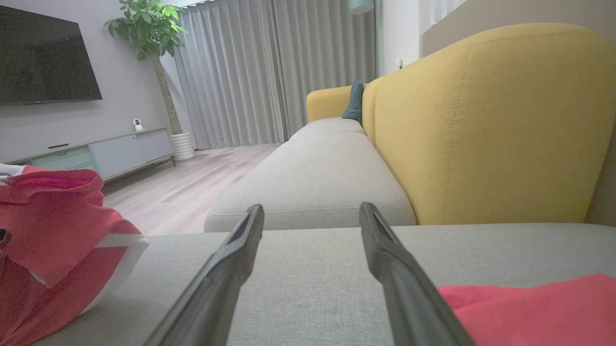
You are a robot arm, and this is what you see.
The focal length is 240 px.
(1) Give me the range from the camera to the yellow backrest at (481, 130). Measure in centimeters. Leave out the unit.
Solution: 41.0
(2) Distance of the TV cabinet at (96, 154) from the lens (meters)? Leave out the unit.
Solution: 2.032
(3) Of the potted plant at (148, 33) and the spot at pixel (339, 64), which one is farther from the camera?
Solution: spot at pixel (339, 64)
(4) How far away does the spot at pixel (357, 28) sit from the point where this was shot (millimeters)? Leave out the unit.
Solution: 3176
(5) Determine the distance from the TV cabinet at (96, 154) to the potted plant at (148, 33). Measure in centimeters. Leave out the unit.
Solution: 168.5
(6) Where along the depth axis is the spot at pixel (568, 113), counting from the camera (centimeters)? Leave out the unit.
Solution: 37.5
